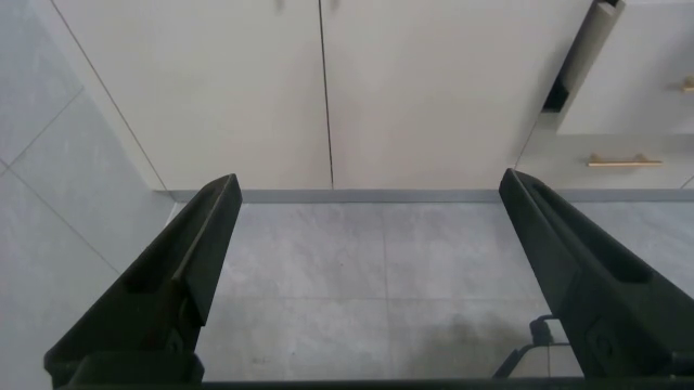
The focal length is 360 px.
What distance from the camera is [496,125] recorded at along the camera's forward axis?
738 mm

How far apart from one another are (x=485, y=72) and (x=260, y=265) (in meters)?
0.67

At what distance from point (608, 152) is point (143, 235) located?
112.3cm

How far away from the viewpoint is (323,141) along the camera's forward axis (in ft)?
2.56

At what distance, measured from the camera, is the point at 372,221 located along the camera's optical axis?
38.66 inches

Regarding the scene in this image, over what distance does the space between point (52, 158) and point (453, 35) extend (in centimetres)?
72.4

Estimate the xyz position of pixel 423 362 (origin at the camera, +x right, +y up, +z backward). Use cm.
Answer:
(15.8, -35.1, -74.6)

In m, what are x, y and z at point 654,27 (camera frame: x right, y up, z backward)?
(0.454, 0.252, -0.522)

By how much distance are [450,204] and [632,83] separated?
50.7 centimetres

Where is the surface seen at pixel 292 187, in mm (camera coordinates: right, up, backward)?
(-144, 24, -901)

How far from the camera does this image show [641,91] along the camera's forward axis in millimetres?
600

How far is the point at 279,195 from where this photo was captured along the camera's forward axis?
1006mm

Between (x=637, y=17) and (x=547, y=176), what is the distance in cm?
40.7

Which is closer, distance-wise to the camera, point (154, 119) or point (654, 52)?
point (654, 52)

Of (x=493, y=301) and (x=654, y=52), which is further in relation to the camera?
(x=493, y=301)

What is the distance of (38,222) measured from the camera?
0.58 meters

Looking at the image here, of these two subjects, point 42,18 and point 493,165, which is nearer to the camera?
point 42,18

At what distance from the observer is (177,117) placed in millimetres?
731

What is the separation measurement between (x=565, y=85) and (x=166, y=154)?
0.85 meters

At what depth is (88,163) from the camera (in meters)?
0.69

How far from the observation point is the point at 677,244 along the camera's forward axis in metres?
0.90
